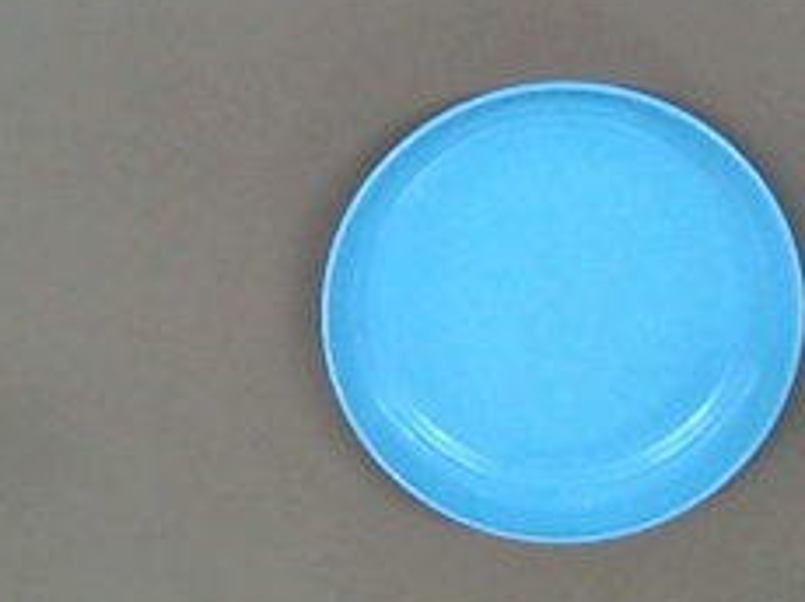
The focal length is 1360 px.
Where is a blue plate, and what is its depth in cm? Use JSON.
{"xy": [565, 271], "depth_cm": 57.1}
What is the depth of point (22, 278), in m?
0.579
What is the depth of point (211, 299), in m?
0.581
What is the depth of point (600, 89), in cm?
54.8
